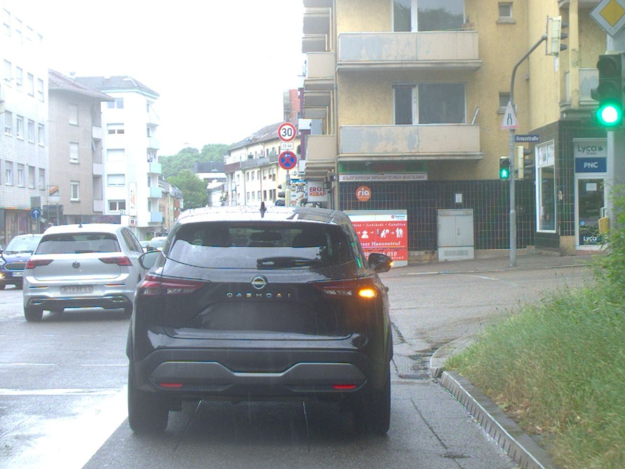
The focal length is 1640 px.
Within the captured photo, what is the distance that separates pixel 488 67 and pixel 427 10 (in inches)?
104

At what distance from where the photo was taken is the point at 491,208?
52.3 meters

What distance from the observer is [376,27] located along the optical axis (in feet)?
171

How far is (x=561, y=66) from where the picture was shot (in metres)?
48.1

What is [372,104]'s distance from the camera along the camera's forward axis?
171 feet

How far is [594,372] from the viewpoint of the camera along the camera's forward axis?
37.1 ft

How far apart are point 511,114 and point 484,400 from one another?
39.9 m

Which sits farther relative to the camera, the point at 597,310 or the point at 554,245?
the point at 554,245

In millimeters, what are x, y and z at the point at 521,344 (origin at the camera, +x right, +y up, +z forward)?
(1674, -871, 13141)

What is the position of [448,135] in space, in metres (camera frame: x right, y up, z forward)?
(4.24, 3.05, 51.08)

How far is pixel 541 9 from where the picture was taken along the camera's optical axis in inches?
2052

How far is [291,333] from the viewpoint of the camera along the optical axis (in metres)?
10.5

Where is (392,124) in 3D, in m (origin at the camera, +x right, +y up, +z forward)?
(2.50, 3.39, 50.99)

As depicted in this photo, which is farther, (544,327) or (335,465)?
(544,327)

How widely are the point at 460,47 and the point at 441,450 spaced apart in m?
41.1

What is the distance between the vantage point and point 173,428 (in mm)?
10643

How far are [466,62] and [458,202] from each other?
449 centimetres

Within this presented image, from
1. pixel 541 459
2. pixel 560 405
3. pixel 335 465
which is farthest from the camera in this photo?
pixel 560 405

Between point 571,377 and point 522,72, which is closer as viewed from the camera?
point 571,377

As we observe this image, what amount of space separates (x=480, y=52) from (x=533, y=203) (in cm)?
512

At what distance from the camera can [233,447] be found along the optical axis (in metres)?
10.5

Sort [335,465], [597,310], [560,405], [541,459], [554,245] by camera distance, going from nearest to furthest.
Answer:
1. [541,459]
2. [335,465]
3. [560,405]
4. [597,310]
5. [554,245]

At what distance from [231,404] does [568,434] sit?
2200 mm
